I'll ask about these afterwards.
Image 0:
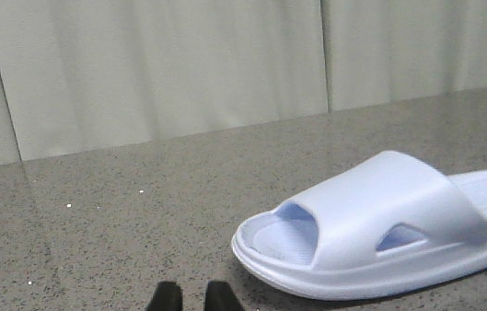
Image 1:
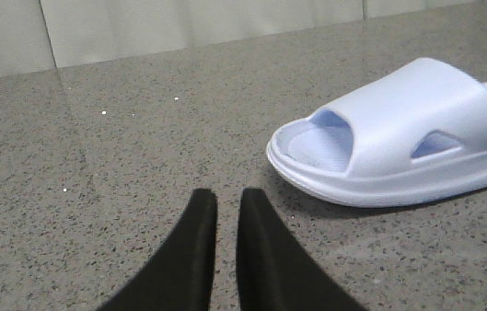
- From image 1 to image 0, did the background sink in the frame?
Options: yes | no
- yes
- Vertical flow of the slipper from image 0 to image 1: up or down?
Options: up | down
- up
